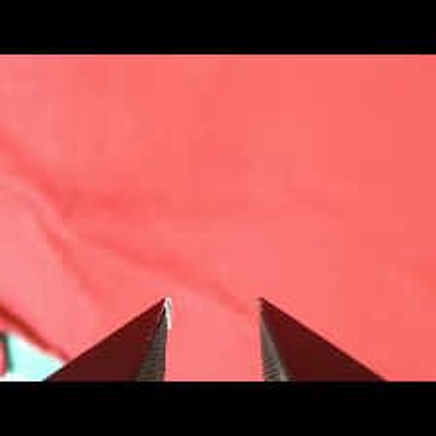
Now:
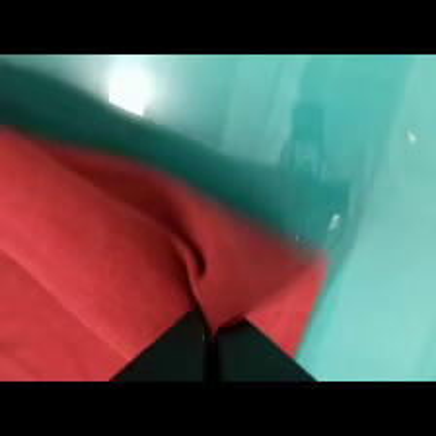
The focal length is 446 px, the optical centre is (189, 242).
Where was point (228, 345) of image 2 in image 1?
on the gripper
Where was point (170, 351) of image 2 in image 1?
on the gripper
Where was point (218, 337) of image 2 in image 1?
on the gripper
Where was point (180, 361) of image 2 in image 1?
on the gripper
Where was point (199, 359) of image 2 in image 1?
on the gripper
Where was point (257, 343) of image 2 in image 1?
on the gripper
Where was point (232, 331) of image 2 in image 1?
on the gripper
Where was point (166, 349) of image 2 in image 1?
on the gripper
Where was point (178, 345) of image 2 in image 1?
on the gripper
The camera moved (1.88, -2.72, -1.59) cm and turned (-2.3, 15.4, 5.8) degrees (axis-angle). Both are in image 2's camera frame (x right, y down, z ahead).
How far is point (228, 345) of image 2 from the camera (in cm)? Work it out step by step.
Match in image 1: it moves with the camera, so can't triangulate
Depth by eye ~ 13.1 cm
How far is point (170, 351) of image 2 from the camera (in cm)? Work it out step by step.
Match in image 1: it moves with the camera, so can't triangulate
Depth by eye ~ 12.1 cm
